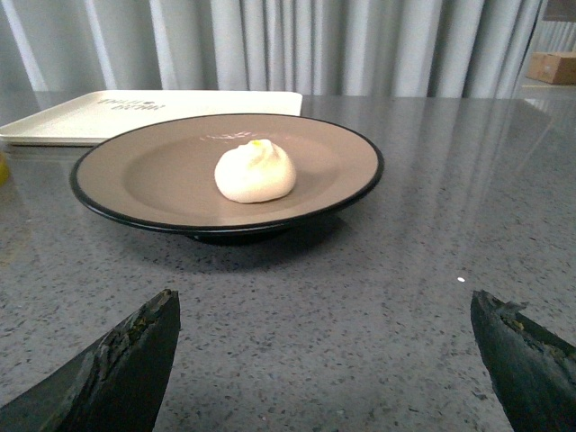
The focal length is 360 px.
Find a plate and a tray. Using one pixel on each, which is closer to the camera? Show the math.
Plate: at (147, 179), depth: about 27.6 cm
Tray: at (83, 121), depth: about 51.3 cm
Compare the depths: 27.6 < 51.3
Answer: plate
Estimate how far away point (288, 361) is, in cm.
16.7
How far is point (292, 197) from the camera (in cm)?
26.1
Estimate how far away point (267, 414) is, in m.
0.146
